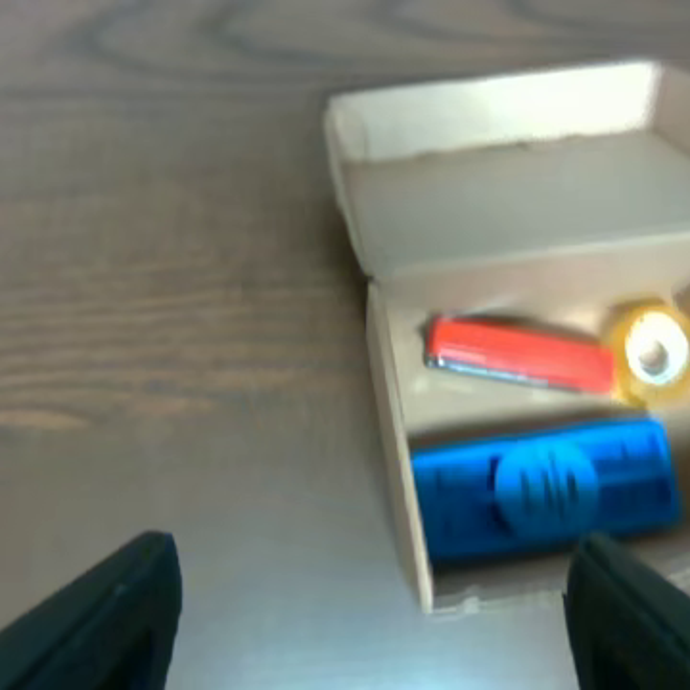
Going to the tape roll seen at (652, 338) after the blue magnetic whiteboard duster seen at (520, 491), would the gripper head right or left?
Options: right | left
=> right
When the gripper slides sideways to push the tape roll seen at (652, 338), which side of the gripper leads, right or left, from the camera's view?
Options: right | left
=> right
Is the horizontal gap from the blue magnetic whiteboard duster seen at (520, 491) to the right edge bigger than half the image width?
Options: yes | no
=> no
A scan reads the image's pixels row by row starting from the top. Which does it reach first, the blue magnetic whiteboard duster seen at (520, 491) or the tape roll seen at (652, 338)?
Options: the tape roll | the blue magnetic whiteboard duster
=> the tape roll
